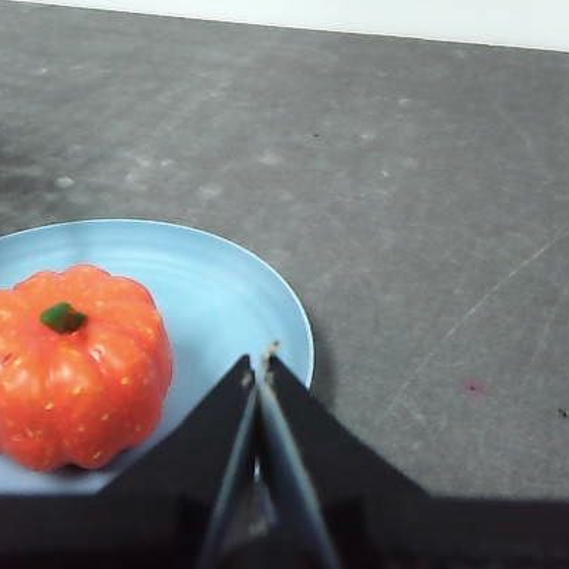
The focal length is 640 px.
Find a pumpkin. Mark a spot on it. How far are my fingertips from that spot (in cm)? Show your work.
Where the fingertips would meet: at (258, 371), depth ≈ 13.4 cm
Pumpkin: at (63, 354), depth ≈ 22.3 cm
Forward = object depth − fingertip depth = 22.3 − 13.4 = 8.9 cm
Right of the fingertips ≈ -6.8 cm
Down from the fingertips ≈ 1.1 cm
Straight-line distance = √(forward² + right² + down²) = √(8.9² + (-6.8)² + 1.1²) = 11.3 cm
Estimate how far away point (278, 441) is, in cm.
9.8
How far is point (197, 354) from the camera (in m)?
0.297
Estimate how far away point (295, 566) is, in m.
0.081
